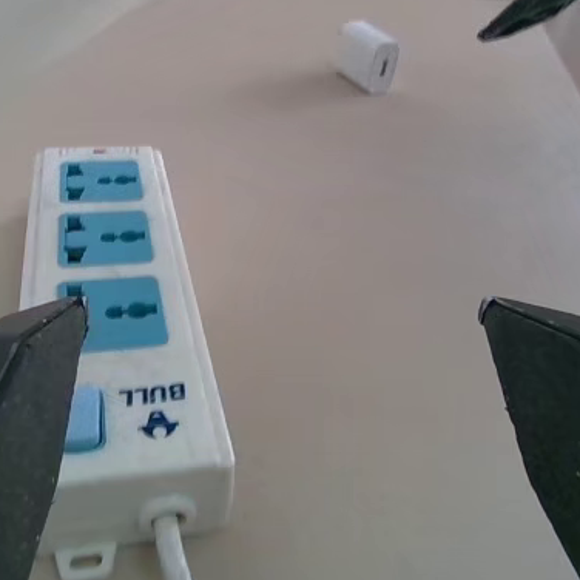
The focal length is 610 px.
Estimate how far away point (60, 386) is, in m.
0.090
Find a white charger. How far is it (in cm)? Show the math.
Position in the image: (369, 54)
Endpoints: (360, 88), (373, 25)
Span in the image = √((373 − 360)² + (88 − 25)²) = 64 px
Actual span ≈ 4.4 cm
Depth = focal length × actual span ÷ span in the image = 610 × 4.4 ÷ 64 = 41.9 cm
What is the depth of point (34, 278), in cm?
19.8
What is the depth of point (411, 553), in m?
0.174
